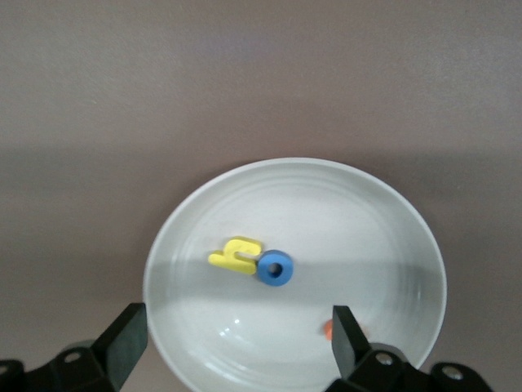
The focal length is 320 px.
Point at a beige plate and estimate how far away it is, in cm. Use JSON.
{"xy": [358, 220], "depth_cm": 21.2}
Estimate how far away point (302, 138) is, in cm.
20.6
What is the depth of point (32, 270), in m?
0.237
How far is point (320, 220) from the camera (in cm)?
21.5
